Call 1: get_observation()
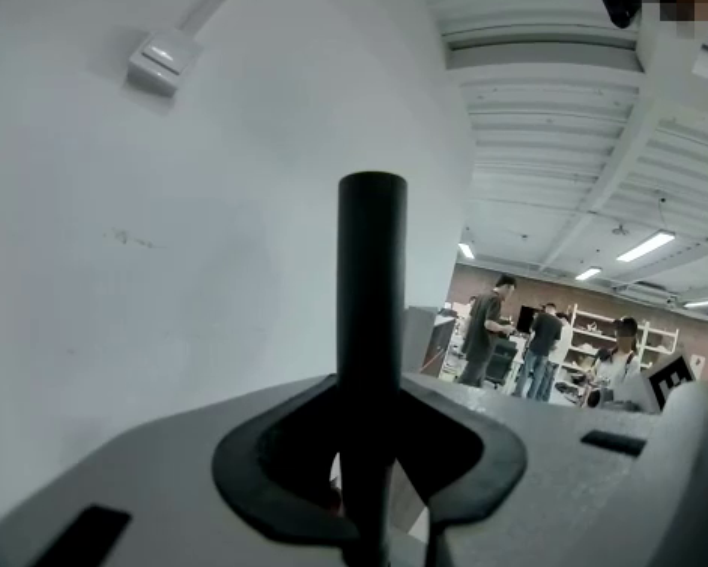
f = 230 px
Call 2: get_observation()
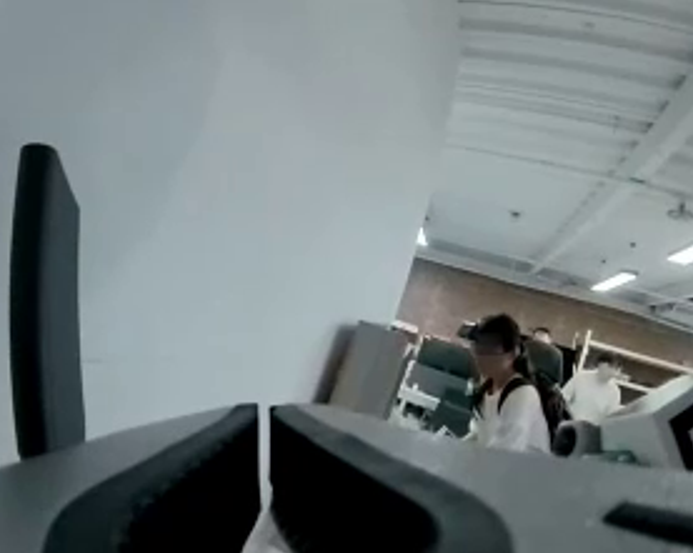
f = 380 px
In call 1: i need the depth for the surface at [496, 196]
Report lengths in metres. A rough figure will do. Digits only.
2.7
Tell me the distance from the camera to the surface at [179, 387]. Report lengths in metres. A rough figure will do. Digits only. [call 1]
0.4
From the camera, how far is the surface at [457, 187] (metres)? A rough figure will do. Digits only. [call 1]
1.5
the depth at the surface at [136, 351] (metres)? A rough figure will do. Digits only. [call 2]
0.4
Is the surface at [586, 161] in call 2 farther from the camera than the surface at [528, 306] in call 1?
No.
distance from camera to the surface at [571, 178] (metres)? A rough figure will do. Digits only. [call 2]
3.1
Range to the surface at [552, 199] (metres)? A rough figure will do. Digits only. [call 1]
2.2
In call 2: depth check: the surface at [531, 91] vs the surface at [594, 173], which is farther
surface at [594, 173]
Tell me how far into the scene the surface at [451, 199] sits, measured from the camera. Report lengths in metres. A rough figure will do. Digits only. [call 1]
1.4
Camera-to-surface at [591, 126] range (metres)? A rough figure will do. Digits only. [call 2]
2.4
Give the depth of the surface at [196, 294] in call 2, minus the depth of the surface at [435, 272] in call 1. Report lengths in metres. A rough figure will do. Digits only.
-1.0
